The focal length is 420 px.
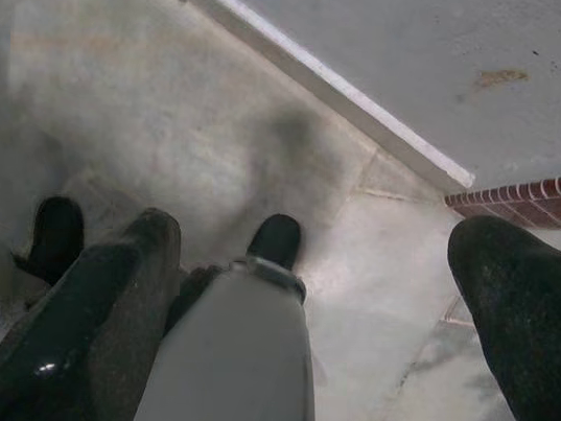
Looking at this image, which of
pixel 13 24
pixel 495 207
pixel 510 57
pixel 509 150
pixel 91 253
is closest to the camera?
pixel 91 253

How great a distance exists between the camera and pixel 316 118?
61.0 cm

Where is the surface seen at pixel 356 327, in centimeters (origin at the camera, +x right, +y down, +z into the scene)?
(11.2, 17.2, 63.0)

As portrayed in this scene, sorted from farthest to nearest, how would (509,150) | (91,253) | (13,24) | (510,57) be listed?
(13,24)
(509,150)
(510,57)
(91,253)

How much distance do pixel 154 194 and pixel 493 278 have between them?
0.581m

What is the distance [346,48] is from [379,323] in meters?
0.387

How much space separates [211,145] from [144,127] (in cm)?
10.0

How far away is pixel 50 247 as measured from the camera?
610 mm

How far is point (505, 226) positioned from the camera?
0.286 ft

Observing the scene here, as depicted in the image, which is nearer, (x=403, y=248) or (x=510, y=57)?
(x=510, y=57)

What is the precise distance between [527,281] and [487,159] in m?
0.450

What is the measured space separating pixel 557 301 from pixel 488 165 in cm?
47.1

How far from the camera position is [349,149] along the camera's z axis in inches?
24.10

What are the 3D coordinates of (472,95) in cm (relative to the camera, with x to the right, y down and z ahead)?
(17.3, -10.4, 38.4)

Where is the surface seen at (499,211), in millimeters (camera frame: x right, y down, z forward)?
(270, 1, 525)

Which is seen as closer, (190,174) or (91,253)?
(91,253)

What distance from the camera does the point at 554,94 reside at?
31.3cm

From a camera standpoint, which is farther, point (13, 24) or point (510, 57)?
point (13, 24)

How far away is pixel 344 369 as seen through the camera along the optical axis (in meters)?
0.637

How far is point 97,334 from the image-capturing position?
6.1cm

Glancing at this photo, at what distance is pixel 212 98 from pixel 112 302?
578mm

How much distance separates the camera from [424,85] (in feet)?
1.392

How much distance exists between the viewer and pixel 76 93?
2.010 ft
